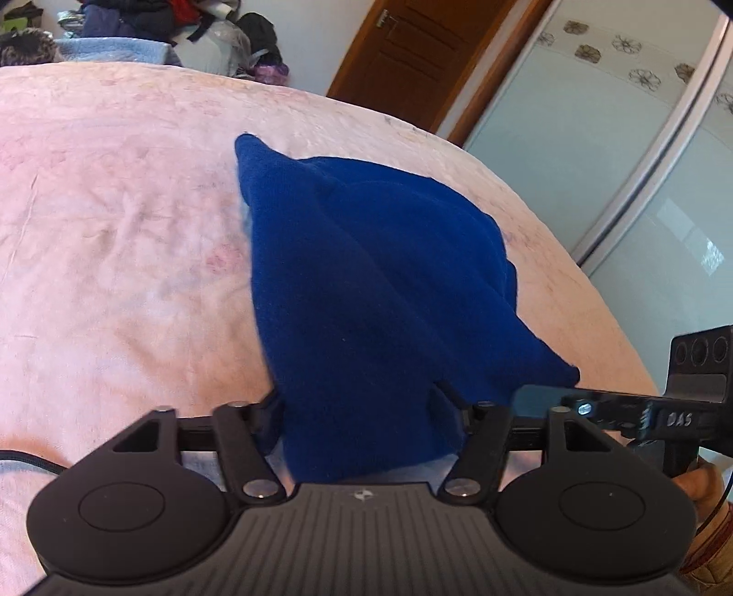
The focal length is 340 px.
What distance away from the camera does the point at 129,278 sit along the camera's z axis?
15.4 cm

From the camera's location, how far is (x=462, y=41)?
6.084 ft

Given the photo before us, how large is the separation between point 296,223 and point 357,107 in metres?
0.571

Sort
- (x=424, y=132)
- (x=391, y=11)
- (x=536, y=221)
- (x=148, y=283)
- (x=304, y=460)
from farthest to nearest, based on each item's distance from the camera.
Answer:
(x=391, y=11) > (x=424, y=132) > (x=536, y=221) > (x=148, y=283) > (x=304, y=460)

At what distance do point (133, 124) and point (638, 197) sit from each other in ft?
3.465

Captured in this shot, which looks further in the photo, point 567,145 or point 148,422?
point 567,145

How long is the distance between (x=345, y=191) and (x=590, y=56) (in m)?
1.203

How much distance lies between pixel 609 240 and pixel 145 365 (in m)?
1.015

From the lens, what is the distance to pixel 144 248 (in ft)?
0.565

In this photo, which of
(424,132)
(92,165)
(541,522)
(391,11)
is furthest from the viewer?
(391,11)

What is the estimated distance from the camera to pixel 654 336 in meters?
0.628

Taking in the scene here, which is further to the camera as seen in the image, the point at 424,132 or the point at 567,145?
the point at 567,145

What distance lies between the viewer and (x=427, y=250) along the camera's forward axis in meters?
0.215

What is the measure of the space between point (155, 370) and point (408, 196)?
20.4 centimetres

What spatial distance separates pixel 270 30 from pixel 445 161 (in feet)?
5.747

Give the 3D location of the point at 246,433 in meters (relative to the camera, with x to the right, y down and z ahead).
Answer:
(-0.030, 0.033, 0.081)

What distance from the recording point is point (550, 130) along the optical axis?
934 millimetres

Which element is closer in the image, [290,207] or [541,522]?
[541,522]

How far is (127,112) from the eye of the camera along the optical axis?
0.268 m

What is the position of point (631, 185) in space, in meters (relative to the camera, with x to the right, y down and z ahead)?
(0.721, -0.321, 0.672)

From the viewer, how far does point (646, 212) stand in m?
0.651

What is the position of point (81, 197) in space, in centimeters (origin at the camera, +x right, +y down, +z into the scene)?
(-19.6, -7.4, 16.9)

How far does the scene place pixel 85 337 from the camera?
12.1cm
